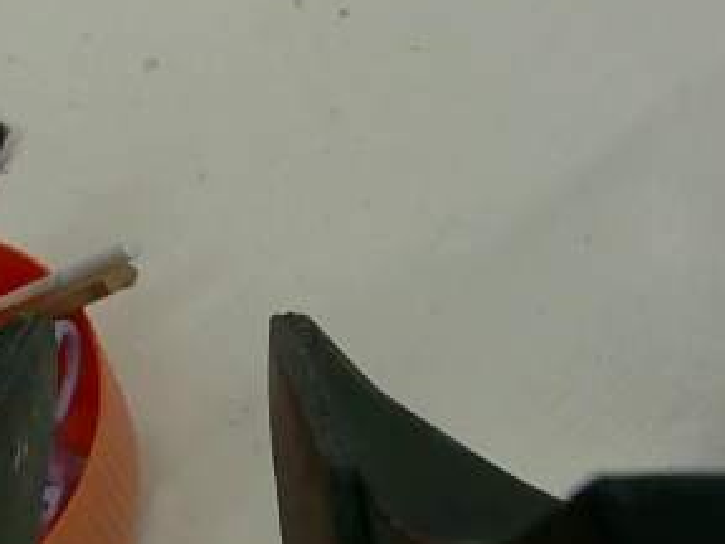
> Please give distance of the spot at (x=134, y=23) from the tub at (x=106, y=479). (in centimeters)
30.2 centimeters
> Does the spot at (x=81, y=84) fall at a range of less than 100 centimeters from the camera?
yes
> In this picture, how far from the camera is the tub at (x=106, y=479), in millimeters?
318 millimeters
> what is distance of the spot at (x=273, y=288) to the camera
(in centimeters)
44.4 centimeters
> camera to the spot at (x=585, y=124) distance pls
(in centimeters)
49.0 centimeters
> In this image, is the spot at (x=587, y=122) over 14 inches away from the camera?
yes
